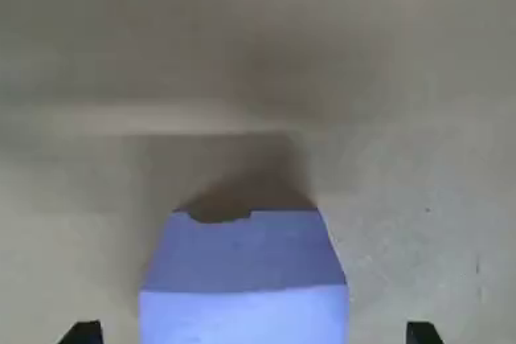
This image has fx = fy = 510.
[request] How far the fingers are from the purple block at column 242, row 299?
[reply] My estimate: 2.6 cm.
